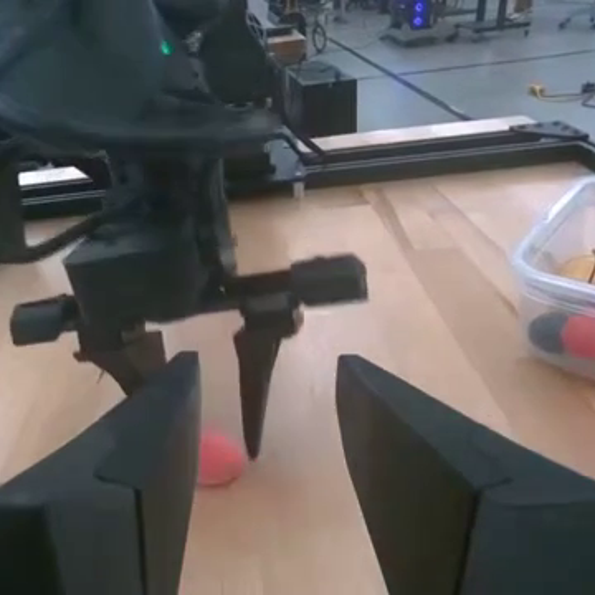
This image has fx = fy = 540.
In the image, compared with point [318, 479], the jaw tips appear higher.
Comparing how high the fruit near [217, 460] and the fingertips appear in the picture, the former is lower.
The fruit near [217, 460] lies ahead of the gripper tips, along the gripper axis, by 5.1 inches.
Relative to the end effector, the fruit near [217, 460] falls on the left.
